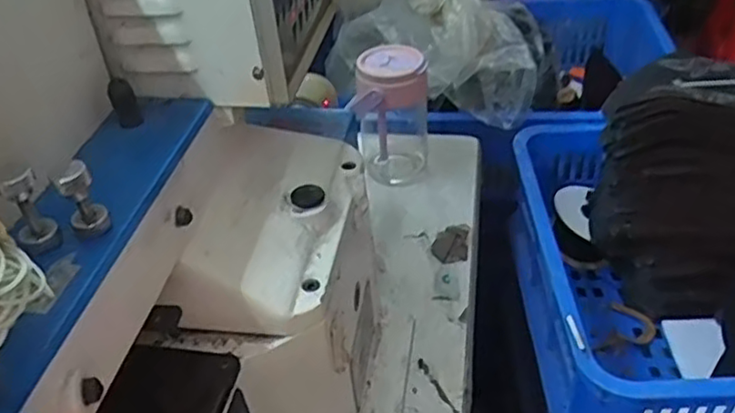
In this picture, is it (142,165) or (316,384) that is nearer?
(142,165)

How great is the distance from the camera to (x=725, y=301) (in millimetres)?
771

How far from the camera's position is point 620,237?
76.6 cm

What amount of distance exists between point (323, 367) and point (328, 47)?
85.2cm

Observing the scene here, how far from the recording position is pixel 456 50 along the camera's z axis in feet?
2.696

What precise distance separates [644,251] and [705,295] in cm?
8.9

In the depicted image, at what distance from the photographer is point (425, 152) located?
0.851 meters

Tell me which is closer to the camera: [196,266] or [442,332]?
[196,266]

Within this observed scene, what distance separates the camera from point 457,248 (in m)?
0.710

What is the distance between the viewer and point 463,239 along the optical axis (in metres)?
0.716

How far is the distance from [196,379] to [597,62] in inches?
34.47

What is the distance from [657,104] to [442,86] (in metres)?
0.268

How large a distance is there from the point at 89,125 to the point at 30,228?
102 mm

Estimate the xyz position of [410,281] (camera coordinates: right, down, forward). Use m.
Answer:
(0.045, 0.078, 0.687)

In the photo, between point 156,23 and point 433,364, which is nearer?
point 156,23

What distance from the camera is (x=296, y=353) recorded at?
0.420 metres

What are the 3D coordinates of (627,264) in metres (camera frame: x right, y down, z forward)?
(0.311, 0.069, 0.795)

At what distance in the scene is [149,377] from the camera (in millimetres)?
382

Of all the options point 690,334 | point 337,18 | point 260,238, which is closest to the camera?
point 260,238

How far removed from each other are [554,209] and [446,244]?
0.220 m

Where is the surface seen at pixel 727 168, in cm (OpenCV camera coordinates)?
(37.6, -3.9, 69.2)

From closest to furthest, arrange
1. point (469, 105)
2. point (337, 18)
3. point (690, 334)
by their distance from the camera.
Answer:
point (690, 334) → point (469, 105) → point (337, 18)

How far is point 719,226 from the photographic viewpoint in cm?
71.5
